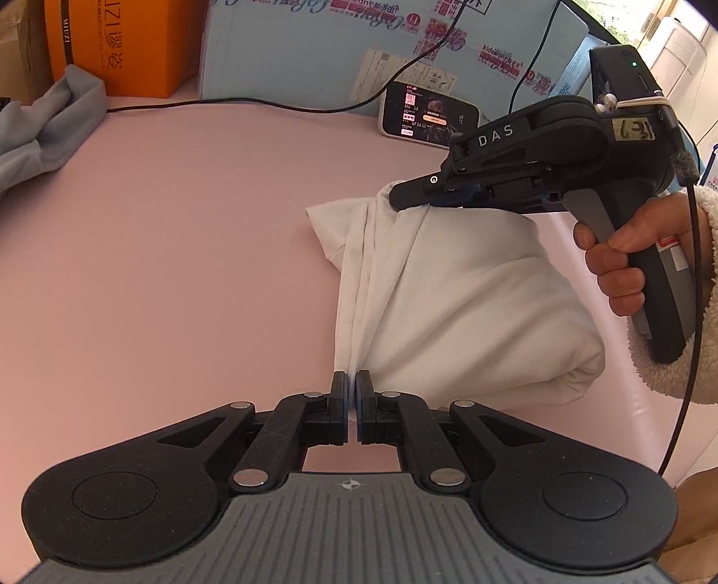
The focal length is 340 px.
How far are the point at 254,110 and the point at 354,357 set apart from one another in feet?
1.023

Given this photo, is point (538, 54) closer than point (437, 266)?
No

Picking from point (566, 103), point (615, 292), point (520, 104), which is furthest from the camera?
point (520, 104)

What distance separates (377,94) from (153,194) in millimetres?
264

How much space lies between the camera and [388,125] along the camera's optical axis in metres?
0.359

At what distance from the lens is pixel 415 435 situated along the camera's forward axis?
75 millimetres

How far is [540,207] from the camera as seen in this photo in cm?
19.9

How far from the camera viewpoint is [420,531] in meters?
0.045

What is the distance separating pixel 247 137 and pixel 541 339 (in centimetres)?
30.0

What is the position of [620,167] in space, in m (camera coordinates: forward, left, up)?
(0.124, -0.146, 0.071)

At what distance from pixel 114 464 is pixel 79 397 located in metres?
0.119

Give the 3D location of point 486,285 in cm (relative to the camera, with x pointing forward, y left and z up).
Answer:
(17.5, -7.7, 0.8)

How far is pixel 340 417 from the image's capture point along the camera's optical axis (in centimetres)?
10.0

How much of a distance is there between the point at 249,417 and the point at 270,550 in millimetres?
51

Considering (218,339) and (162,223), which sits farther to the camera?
(162,223)

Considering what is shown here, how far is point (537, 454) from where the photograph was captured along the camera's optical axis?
6.2cm

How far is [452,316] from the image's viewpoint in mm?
166

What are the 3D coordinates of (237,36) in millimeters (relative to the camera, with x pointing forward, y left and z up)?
(251, 113, 271)

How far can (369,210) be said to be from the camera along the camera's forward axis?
8.63 inches

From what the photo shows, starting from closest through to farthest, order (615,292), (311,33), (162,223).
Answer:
(615,292)
(162,223)
(311,33)

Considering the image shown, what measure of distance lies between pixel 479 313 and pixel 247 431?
13.2 centimetres

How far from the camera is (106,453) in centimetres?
5.7
